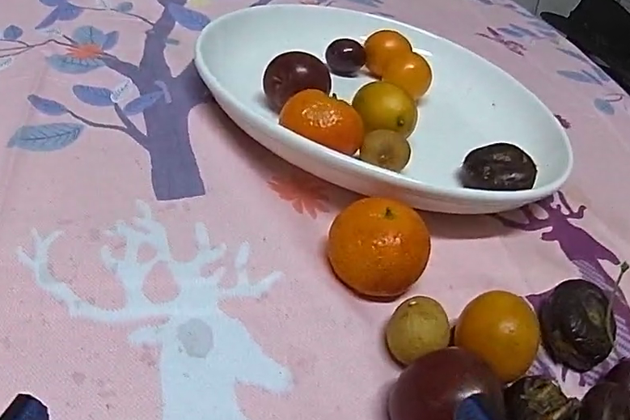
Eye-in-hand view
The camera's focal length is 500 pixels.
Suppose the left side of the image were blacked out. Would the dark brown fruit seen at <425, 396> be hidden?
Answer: no
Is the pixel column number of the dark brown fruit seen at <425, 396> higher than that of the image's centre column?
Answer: yes
